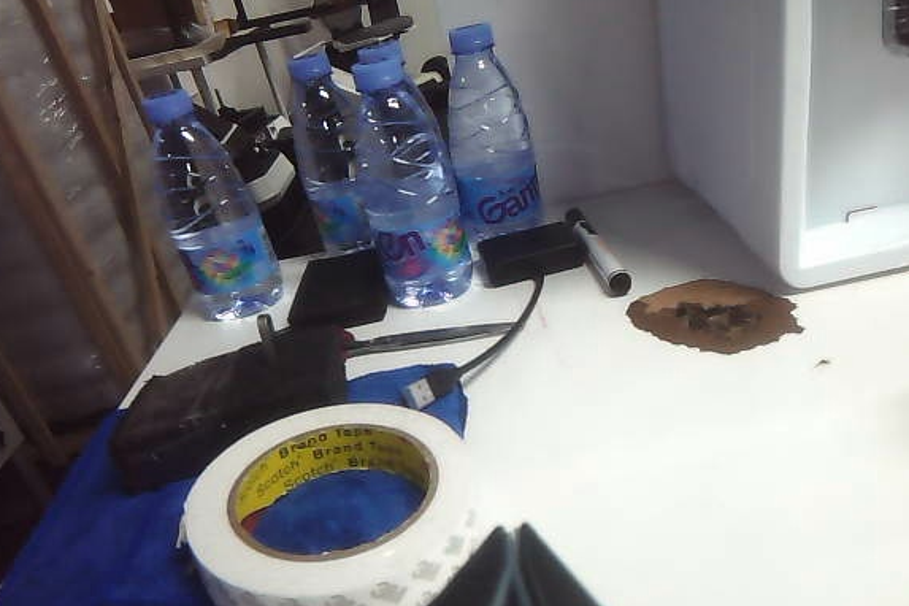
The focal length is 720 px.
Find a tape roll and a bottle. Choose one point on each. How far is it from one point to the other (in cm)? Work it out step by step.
Tape roll: pixel (346, 594), depth ≈ 26.8 cm
Bottle: pixel (213, 216), depth ≈ 54.6 cm
Gap across the image ≈ 25.7 cm
Depth gap = 54.6 - 26.8 = 27.8 cm
Total distance = √(gap across the image² + depth gap²) = √(25.7² + 27.8²) = 37.9 cm
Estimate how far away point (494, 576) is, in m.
0.080
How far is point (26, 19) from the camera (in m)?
1.763
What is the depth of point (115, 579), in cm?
31.7
